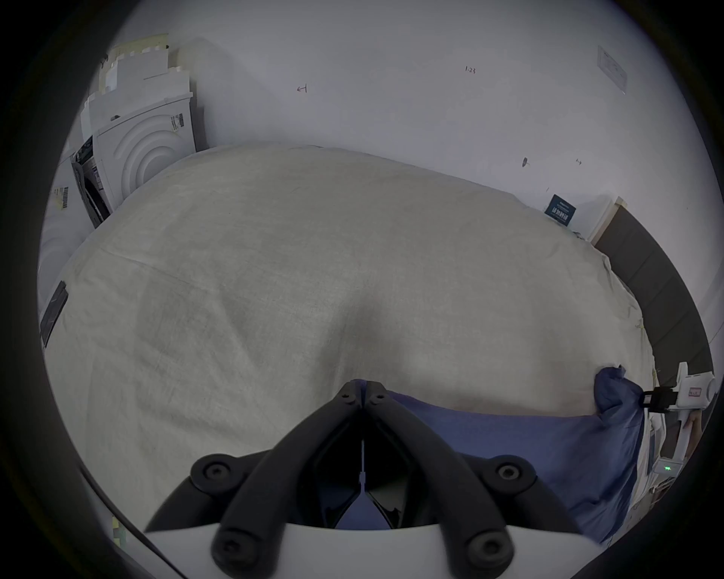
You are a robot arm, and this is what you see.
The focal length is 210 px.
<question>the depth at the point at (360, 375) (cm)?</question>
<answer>That's 20.0 centimetres.</answer>
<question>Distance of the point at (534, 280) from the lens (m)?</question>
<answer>Maybe 0.344 metres.</answer>
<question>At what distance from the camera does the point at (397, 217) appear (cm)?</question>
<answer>39.0 centimetres.</answer>
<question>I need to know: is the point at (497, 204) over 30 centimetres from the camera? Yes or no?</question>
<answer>Yes.</answer>
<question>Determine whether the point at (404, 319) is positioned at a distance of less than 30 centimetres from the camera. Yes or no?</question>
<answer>Yes.</answer>
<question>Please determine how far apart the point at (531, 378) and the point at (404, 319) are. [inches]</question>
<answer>Somewhere around 7.9 inches.</answer>
